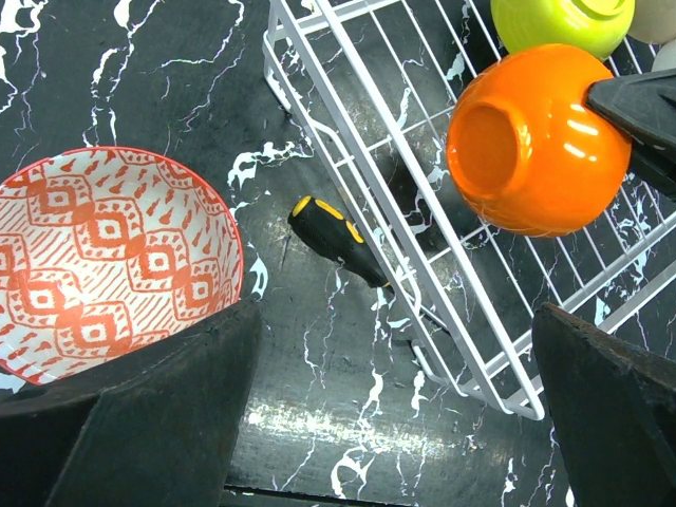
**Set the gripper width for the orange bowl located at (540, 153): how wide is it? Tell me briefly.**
Just about 8.9 cm.

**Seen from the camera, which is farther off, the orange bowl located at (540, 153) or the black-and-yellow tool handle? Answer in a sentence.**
The black-and-yellow tool handle is further.

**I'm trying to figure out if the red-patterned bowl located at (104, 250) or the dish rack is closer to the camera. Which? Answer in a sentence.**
The dish rack sits closer.

